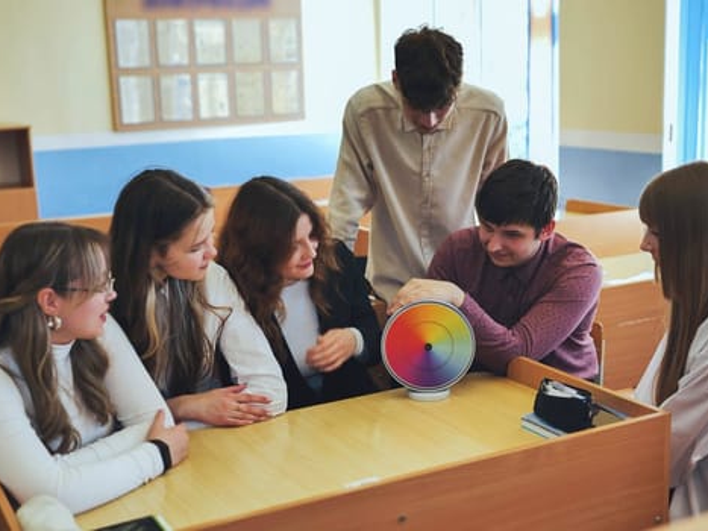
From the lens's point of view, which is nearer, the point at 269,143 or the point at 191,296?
the point at 191,296

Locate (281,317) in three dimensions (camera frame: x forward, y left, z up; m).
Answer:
(2.13, 0.16, -0.12)

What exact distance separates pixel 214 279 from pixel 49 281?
1.53 feet

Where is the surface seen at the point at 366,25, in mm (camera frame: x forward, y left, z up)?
(7187, -91, 1821)

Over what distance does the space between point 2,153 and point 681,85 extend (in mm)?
4111

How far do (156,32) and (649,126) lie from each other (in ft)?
11.1

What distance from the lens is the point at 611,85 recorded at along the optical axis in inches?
199

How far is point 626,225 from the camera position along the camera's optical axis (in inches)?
169

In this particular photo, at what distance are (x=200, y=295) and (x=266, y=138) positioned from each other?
16.5 feet

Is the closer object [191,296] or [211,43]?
[191,296]

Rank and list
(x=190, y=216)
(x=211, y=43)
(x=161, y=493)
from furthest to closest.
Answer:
(x=211, y=43) → (x=190, y=216) → (x=161, y=493)

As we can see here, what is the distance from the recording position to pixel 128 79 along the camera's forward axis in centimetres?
637

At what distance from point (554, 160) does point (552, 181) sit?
3.74m

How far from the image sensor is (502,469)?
1.50m

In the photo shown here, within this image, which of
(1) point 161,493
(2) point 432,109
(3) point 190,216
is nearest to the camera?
(1) point 161,493

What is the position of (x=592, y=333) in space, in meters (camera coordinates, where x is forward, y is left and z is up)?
(2.45, -0.61, -0.17)

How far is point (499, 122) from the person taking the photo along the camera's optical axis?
255 cm

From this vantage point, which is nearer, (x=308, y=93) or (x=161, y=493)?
(x=161, y=493)

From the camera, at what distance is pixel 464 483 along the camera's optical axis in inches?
57.9

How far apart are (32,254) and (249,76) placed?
5292mm

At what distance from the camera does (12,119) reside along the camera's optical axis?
6.06 metres

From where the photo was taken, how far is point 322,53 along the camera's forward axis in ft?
23.2

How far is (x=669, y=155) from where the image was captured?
15.7 feet
